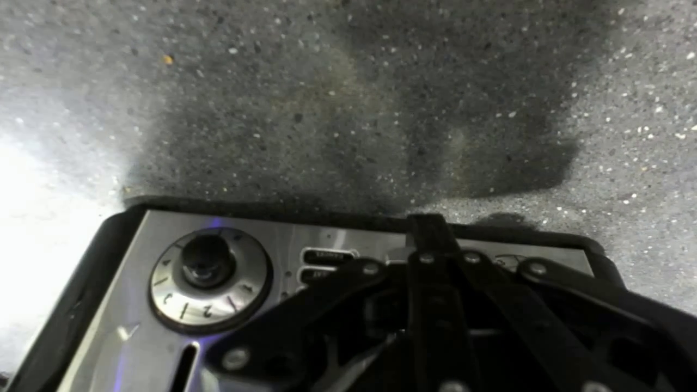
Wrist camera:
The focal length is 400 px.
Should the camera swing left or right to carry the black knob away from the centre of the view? right
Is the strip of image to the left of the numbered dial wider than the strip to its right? no
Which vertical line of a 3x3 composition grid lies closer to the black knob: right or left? left
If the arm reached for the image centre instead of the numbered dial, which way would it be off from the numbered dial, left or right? right
